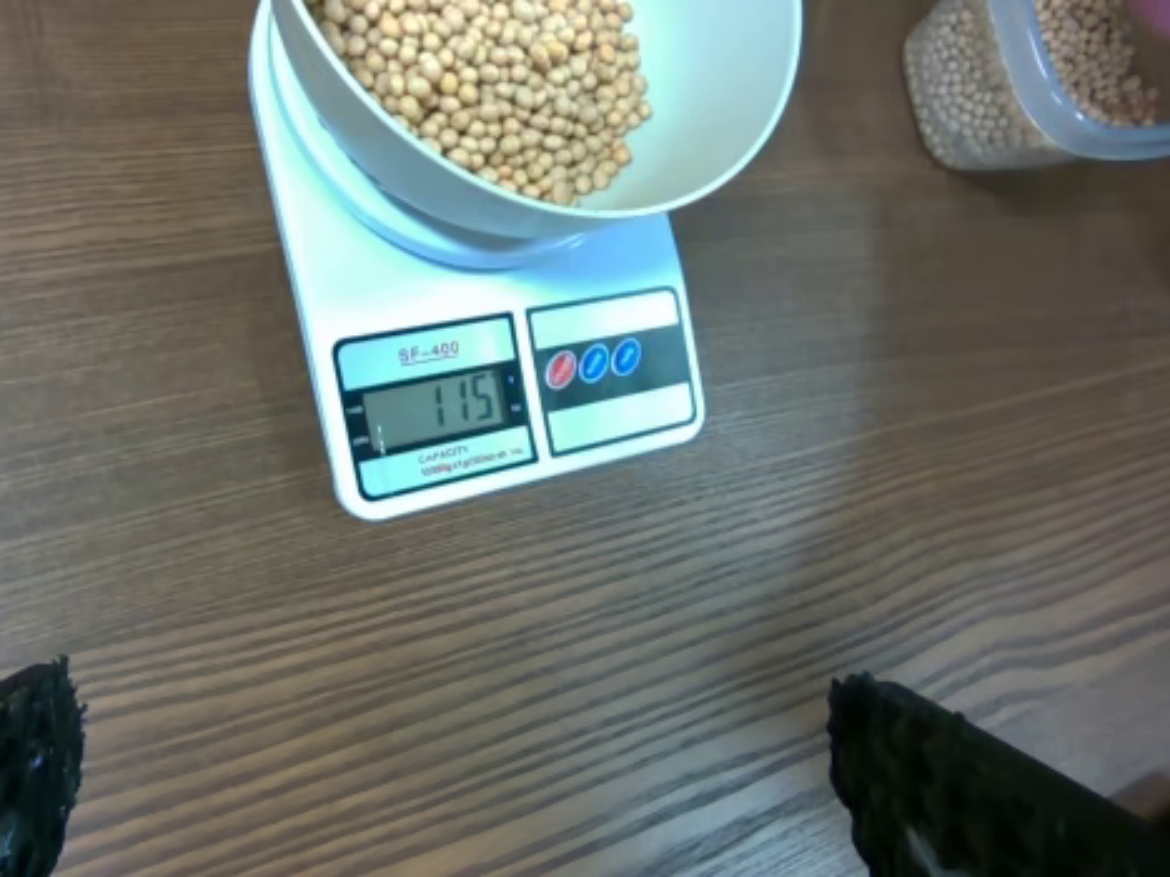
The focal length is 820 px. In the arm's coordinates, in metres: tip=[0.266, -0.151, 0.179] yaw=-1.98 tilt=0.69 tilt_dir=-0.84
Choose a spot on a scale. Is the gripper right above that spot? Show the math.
Scale: pixel (504, 347)
Where the gripper would land: (283, 613)
Error right in the image ≈ 0.071 m
Error up in the image ≈ 0.094 m
Image right, in the arm's axes = (cos(yaw), sin(yaw)) = (cos(-1.98), sin(-1.98)) = (-0.398, -0.917)
Image up, in the arm's axes = (-sin(yaw), cos(yaw)) = (0.917, -0.398)
Move = error right * image right + error up * image up = 0.071 * (-0.398, -0.917) + 0.094 * (0.917, -0.398) = (0.058, -0.103) m
New position = tip + move = (0.266, -0.151) + (0.058, -0.103) = (0.324, -0.254) m
Length of the move = sqrt(0.058^2 + (-0.103)^2) = 0.118 m
Lined up (within 0.02 m)? 0.118 >= 0.02, so no
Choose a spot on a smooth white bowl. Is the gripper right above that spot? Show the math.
Smooth white bowl: pixel (715, 26)
Where the gripper would land: (283, 613)
Error right in the image ≈ 0.126 m
Error up in the image ≈ 0.200 m
Image right, in the arm's axes = (cos(yaw), sin(yaw)) = (cos(-1.98), sin(-1.98)) = (-0.398, -0.917)
Image up, in the arm's axes = (-sin(yaw), cos(yaw)) = (0.917, -0.398)
Move = error right * image right + error up * image up = 0.126 * (-0.398, -0.917) + 0.200 * (0.917, -0.398) = (0.133, -0.195) m
New position = tip + move = (0.266, -0.151) + (0.133, -0.195) = (0.399, -0.346) m
Length of the move = sqrt(0.133^2 + (-0.195)^2) = 0.236 m
Lined up (within 0.02 m)? 0.236 >= 0.02, so no
